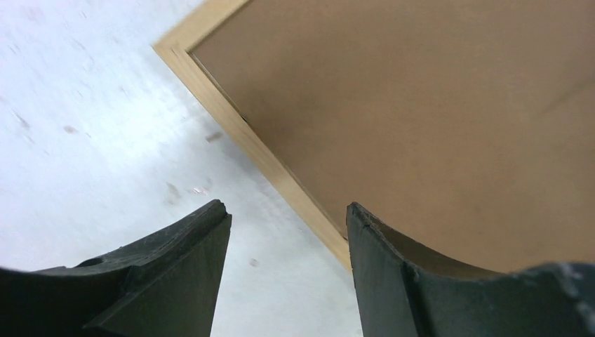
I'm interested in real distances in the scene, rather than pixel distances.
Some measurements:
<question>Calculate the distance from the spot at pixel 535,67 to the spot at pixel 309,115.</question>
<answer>205 millimetres</answer>
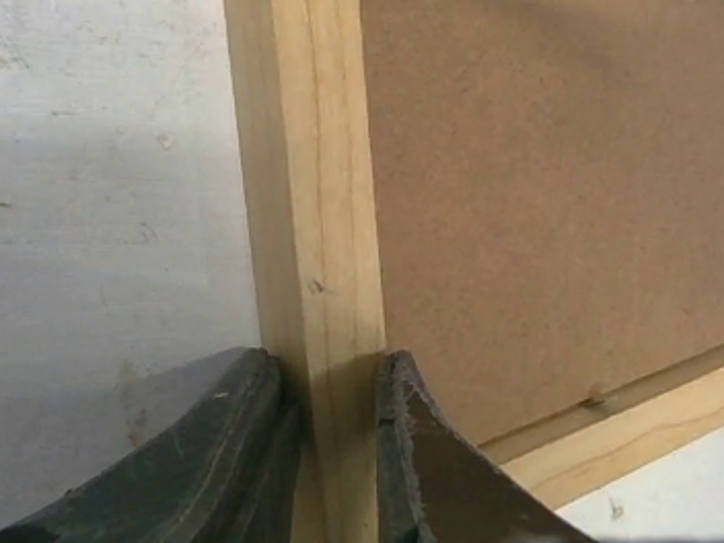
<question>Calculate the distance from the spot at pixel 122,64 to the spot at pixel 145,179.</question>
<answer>16 millimetres</answer>
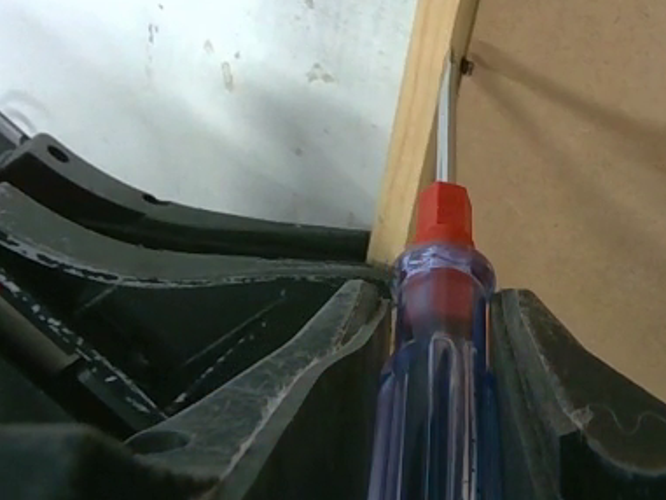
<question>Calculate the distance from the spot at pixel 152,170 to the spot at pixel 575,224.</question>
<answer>248 millimetres</answer>
